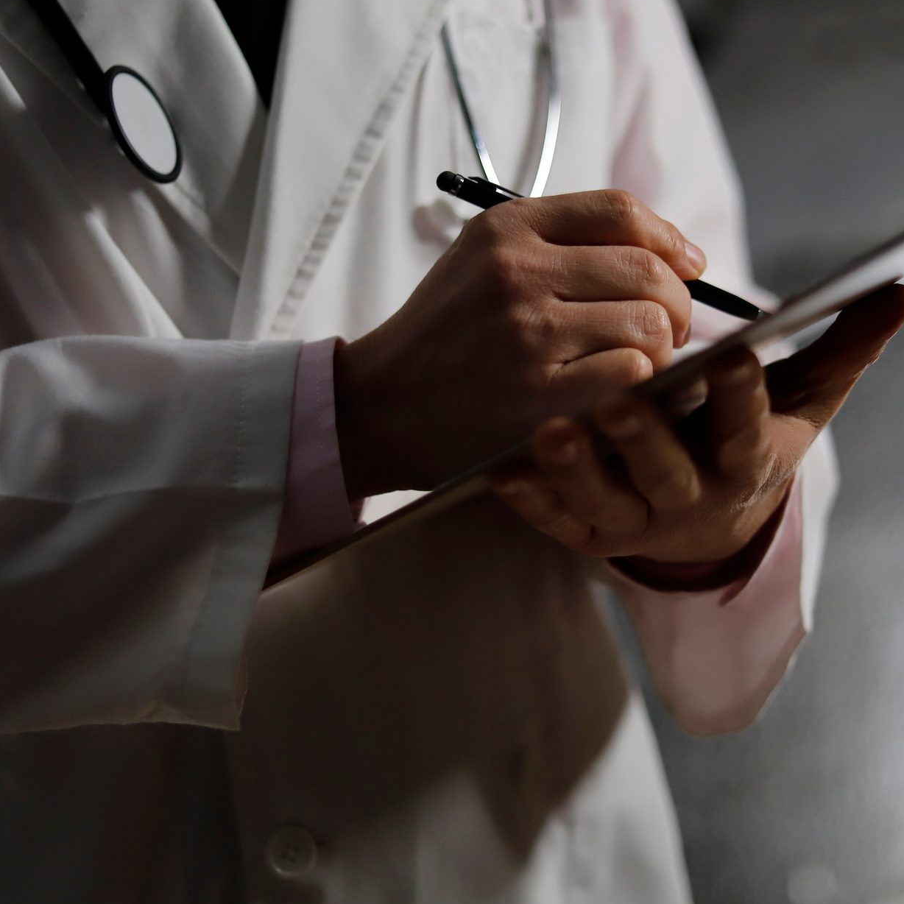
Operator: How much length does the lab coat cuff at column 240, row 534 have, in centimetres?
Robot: 12.9 centimeters
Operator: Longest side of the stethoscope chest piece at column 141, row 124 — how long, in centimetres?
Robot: 4.7 centimeters
